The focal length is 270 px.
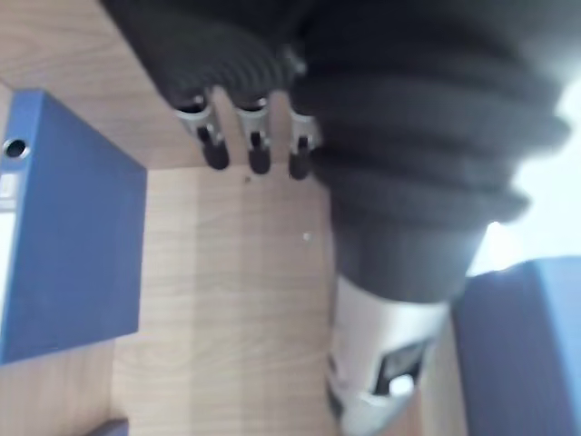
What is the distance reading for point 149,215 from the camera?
487 millimetres

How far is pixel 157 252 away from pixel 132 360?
174 mm

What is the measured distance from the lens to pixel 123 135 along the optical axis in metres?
0.389

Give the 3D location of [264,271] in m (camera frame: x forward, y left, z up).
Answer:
(0.467, 0.057, -0.077)

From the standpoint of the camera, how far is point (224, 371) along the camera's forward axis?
434 millimetres

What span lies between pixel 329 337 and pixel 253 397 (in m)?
0.147

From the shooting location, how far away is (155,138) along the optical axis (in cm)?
39.4

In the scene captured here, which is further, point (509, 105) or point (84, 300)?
point (84, 300)

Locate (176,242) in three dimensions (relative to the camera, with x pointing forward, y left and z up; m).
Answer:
(0.475, 0.210, -0.030)

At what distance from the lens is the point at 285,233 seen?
481 millimetres

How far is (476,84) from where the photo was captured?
41 mm

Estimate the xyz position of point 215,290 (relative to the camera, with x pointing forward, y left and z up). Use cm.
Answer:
(45.9, 13.8, -10.8)

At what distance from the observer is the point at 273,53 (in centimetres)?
4.8

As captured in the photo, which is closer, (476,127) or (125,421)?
(476,127)

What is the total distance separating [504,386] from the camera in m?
0.136

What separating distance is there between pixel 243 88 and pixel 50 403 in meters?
0.483

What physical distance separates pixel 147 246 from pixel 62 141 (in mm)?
202

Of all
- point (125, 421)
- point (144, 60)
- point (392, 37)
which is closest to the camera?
point (392, 37)

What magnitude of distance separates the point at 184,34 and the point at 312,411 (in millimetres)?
489

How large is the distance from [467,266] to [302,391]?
44.9 cm

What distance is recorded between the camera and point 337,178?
5.4 cm

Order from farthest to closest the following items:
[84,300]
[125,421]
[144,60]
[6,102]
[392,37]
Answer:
[125,421] → [84,300] → [6,102] → [144,60] → [392,37]

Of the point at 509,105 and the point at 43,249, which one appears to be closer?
the point at 509,105
